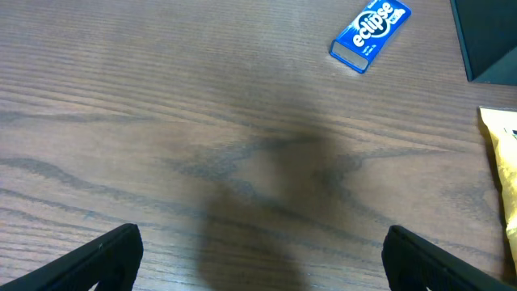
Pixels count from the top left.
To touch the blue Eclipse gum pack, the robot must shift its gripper eight centimetres right, five centimetres up and seventeen centimetres forward.
